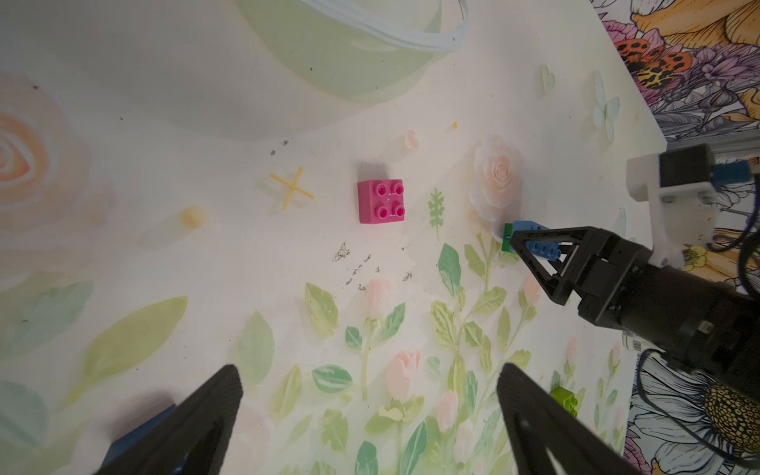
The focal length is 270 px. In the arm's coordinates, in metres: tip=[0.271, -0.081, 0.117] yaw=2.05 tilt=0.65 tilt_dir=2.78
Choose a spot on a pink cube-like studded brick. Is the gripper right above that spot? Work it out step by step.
Pink cube-like studded brick: pixel (380, 202)
Spot straight below the gripper: (295, 297)
Error right in the picture ≈ 0.063 m
Error up in the picture ≈ 0.064 m
Picture right, in the arm's axes = (cos(yaw), sin(yaw)) = (cos(2.05), sin(2.05)) = (-0.461, 0.887)
Picture up, in the arm's axes = (-sin(yaw), cos(yaw)) = (-0.887, -0.461)
Move = error right · picture right + error up · picture up = 0.063 · (-0.461, 0.887) + 0.064 · (-0.887, -0.461) = (-0.086, 0.026) m
Goal = tip + move = (0.271, -0.081) + (-0.086, 0.026) = (0.185, -0.055) m
Length of the move = √((-0.086)² + 0.026²) = 0.090 m
Lined up (within 0.02 m)? 0.090 ≥ 0.02, so no
